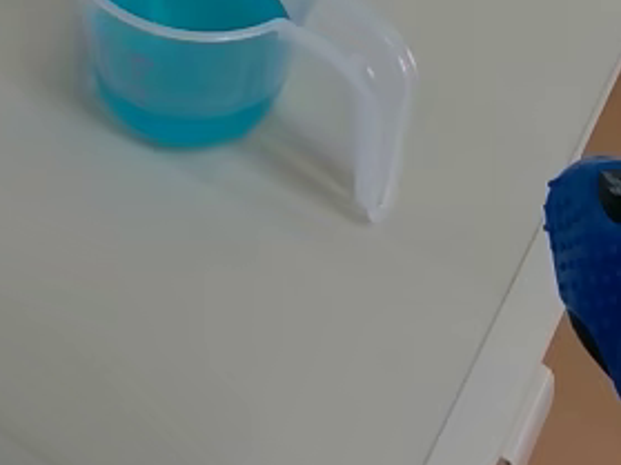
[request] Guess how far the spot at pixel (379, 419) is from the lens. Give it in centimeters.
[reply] Approximately 31.4 cm.
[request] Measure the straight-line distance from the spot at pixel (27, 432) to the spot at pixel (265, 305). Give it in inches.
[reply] Looks like 3.7 in.
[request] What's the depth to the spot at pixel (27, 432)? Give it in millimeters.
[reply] Maybe 295 mm.
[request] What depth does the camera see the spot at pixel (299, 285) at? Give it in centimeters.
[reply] It's about 33.1 cm away.
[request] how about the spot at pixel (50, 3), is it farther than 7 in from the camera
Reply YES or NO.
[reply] YES
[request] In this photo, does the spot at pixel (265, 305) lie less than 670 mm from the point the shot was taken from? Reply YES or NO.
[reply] YES
